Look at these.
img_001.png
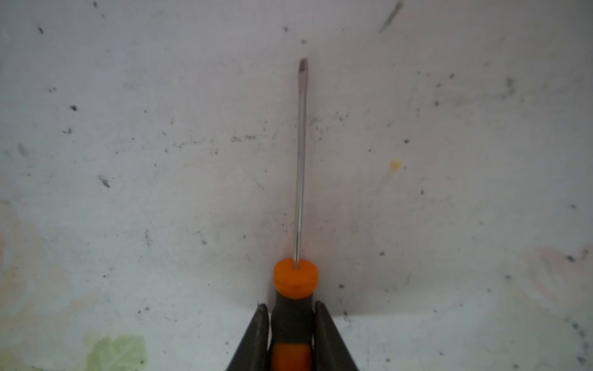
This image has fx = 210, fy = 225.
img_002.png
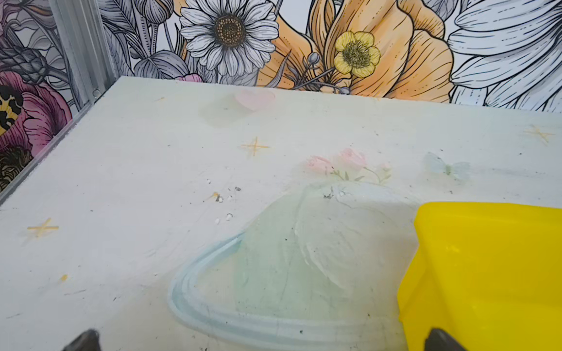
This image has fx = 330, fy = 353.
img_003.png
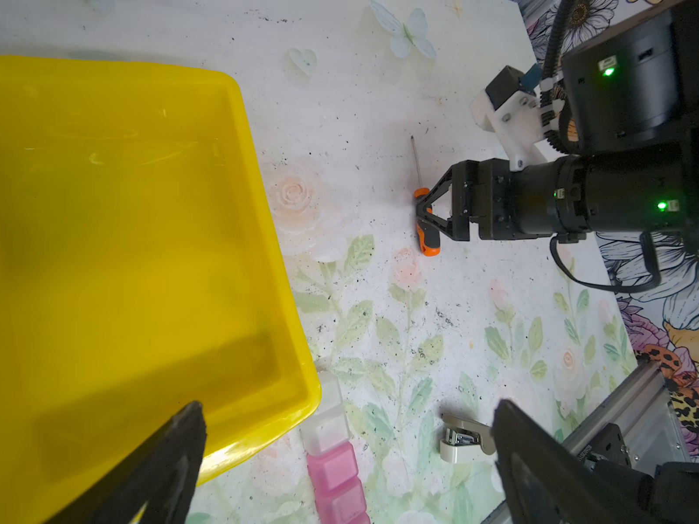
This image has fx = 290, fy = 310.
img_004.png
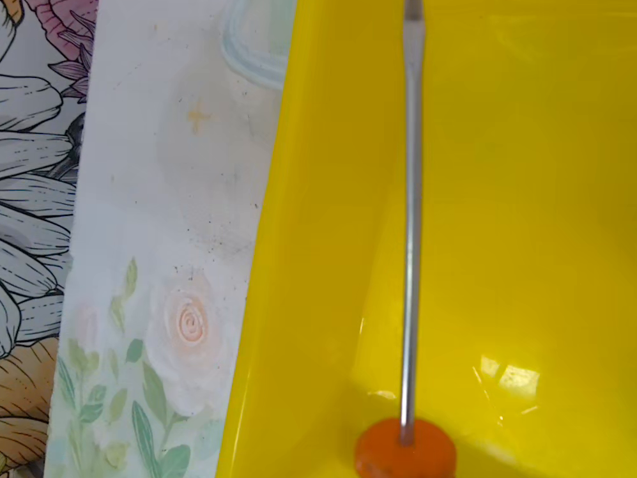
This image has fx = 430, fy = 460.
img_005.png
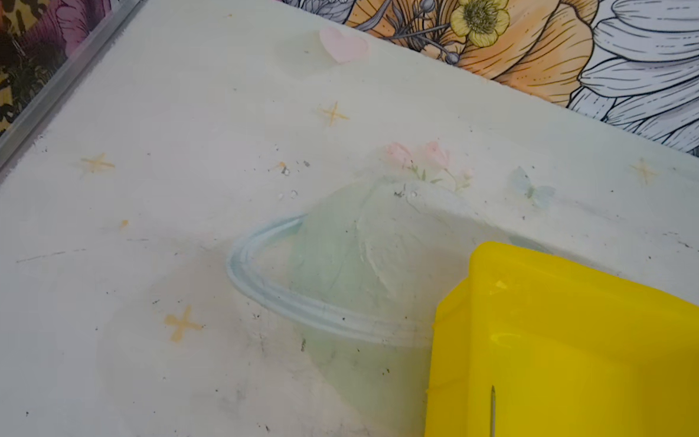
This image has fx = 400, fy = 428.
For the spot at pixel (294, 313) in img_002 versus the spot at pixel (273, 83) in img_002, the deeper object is the spot at pixel (273, 83) in img_002.
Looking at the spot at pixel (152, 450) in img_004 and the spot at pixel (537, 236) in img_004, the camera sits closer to the spot at pixel (537, 236) in img_004.
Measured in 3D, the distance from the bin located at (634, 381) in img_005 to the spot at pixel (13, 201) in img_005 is 456 millimeters.
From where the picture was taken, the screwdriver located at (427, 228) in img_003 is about 344 millimeters away.
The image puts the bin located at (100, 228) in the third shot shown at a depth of 227 millimeters.
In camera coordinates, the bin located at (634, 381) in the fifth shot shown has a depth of 294 millimeters.
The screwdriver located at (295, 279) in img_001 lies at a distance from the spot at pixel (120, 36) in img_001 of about 115 millimeters.
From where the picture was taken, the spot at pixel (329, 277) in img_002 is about 238 millimeters away.
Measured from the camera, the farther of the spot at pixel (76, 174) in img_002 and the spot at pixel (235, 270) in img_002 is the spot at pixel (76, 174) in img_002.
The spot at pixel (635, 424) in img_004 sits 140 millimeters from the camera.
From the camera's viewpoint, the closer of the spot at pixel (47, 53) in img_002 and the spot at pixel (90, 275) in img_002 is the spot at pixel (90, 275) in img_002.
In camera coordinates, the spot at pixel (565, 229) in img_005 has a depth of 369 millimeters.
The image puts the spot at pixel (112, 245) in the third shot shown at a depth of 229 millimeters.
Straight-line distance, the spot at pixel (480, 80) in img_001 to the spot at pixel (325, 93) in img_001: 57 millimeters.
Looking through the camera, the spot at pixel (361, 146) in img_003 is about 352 millimeters away.
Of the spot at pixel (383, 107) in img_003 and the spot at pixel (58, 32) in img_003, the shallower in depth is the spot at pixel (58, 32) in img_003.
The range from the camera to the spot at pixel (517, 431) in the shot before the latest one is 170 millimeters.
